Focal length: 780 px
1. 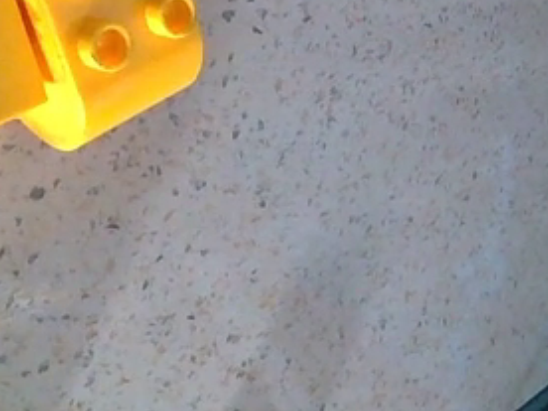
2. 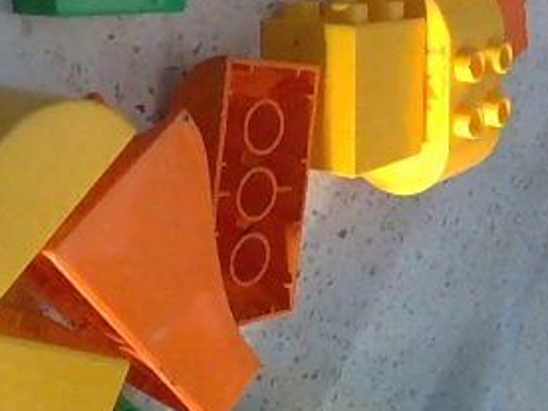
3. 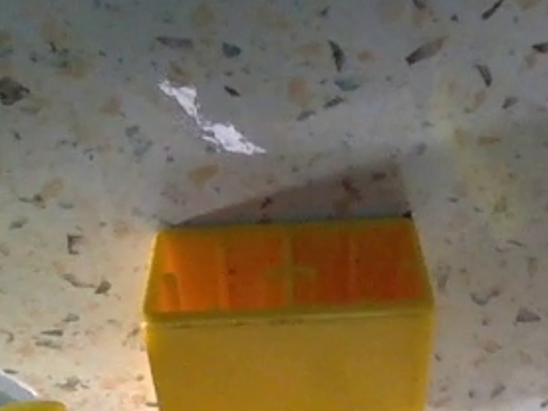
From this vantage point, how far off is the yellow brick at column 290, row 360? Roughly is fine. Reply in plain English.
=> Judging by eye, the yellow brick at column 290, row 360 is 89 mm from the camera.
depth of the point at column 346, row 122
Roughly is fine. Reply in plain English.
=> Looking through the camera, the point at column 346, row 122 is about 86 mm away.
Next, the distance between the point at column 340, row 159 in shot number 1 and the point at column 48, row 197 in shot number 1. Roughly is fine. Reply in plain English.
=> The vector from the point at column 340, row 159 in shot number 1 to the point at column 48, row 197 in shot number 1 has a length of 108 mm.
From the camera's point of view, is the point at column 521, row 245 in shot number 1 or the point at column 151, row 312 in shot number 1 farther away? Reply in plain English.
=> Checking the point at column 151, row 312 in shot number 1 against the point at column 521, row 245 in shot number 1, the farther from the camera turns out to be the point at column 521, row 245 in shot number 1.
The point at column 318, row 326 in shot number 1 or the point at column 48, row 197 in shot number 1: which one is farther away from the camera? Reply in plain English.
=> Between the point at column 318, row 326 in shot number 1 and the point at column 48, row 197 in shot number 1, the object deeper in the scene is the point at column 318, row 326 in shot number 1.
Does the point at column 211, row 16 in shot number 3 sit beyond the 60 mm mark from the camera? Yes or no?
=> Yes.
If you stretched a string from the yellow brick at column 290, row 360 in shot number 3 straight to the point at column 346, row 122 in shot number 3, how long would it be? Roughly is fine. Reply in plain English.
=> Measured in 3D, the distance from the yellow brick at column 290, row 360 in shot number 3 to the point at column 346, row 122 in shot number 3 is 28 mm.
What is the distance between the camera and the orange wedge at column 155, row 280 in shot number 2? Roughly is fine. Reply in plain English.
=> Seen from the camera, the orange wedge at column 155, row 280 in shot number 2 lies at a depth of 153 mm.
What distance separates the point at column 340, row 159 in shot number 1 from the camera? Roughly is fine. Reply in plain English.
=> Judging by eye, the point at column 340, row 159 in shot number 1 is 265 mm from the camera.
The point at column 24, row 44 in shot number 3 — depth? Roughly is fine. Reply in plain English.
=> From the lens, the point at column 24, row 44 in shot number 3 is about 79 mm away.
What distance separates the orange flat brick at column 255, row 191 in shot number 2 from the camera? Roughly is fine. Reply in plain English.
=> The orange flat brick at column 255, row 191 in shot number 2 lies at roughly 187 mm from the camera.
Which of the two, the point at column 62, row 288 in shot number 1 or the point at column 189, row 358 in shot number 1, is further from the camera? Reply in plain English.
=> Comparing the point at column 62, row 288 in shot number 1 with the point at column 189, row 358 in shot number 1, the object at greater depth is the point at column 189, row 358 in shot number 1.
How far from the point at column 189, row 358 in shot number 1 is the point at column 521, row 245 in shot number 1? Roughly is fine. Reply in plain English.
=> The real-world distance between the point at column 521, row 245 in shot number 1 and the point at column 189, row 358 in shot number 1 is approximately 209 mm.
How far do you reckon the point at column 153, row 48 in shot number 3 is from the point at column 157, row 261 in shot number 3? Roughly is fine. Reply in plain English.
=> The Euclidean distance from the point at column 153, row 48 in shot number 3 to the point at column 157, row 261 in shot number 3 measures 26 mm.
